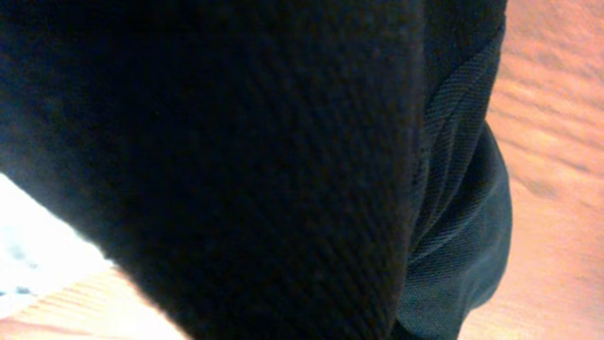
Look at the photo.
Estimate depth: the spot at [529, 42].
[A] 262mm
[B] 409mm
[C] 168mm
C
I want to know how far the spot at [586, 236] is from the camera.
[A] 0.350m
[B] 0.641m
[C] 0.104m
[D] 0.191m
D
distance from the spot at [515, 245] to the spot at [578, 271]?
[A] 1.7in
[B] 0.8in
A
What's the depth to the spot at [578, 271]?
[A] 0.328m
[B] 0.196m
B
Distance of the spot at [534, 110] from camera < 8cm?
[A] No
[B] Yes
A
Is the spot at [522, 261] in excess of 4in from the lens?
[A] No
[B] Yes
B
